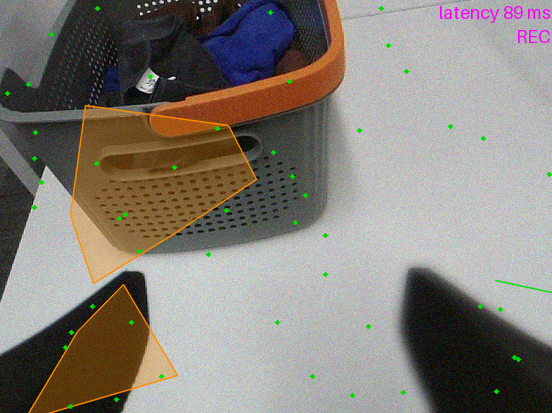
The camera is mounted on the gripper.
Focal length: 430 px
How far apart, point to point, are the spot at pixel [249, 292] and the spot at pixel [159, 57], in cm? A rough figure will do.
29 centimeters
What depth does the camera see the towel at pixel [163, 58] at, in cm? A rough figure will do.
50 centimeters
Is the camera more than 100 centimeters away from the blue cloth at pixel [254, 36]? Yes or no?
No
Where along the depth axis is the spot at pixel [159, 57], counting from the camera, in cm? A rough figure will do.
49 centimeters
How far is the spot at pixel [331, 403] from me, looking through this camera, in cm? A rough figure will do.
34 centimeters
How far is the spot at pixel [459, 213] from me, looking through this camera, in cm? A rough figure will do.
44 centimeters
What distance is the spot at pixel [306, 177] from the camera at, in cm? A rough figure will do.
38 centimeters
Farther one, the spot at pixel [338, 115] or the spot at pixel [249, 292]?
The spot at pixel [338, 115]
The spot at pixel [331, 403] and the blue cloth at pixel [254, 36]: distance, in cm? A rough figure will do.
41 centimeters
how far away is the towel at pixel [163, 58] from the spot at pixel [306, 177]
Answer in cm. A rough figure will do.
25 centimeters
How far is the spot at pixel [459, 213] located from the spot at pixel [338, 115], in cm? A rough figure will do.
20 centimeters
